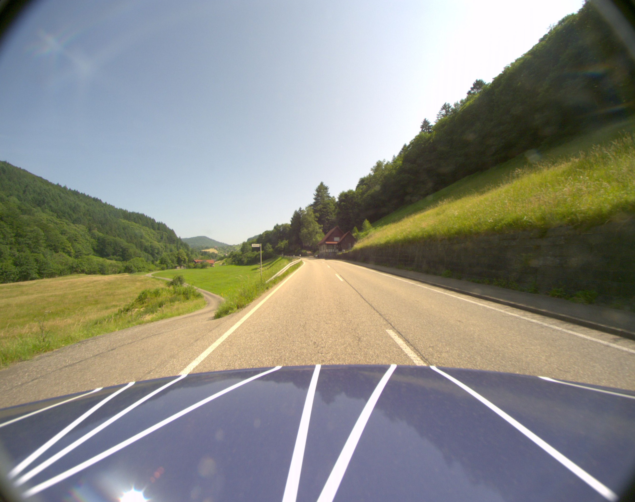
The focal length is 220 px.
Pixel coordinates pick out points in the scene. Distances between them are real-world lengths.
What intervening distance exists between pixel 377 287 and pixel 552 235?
237 inches

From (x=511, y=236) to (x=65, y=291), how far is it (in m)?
83.6

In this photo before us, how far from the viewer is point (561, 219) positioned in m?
6.60

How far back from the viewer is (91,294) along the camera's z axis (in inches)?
2061

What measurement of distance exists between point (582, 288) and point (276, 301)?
8518 mm

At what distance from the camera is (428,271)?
43.5 feet

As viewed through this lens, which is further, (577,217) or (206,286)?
(206,286)

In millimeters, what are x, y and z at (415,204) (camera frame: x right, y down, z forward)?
(28577, -14365, 66027)

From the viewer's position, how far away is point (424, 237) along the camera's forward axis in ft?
47.8

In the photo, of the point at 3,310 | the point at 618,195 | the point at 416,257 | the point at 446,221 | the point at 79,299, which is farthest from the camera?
the point at 79,299

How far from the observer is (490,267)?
873cm

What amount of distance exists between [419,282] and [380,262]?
12.1 metres

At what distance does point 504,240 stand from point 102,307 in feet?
196

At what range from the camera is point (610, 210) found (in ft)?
17.6

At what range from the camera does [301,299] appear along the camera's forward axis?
821cm

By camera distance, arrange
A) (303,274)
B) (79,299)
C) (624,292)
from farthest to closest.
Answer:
(79,299) > (303,274) > (624,292)

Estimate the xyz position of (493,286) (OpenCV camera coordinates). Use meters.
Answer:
(6.61, 1.25, 8.42)

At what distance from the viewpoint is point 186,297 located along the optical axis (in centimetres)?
3621

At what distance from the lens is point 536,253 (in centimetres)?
697

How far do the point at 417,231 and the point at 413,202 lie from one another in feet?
215

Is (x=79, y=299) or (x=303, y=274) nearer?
(x=303, y=274)

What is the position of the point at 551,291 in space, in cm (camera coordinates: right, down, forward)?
(665, 109, 637)

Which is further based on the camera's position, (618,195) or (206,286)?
(206,286)
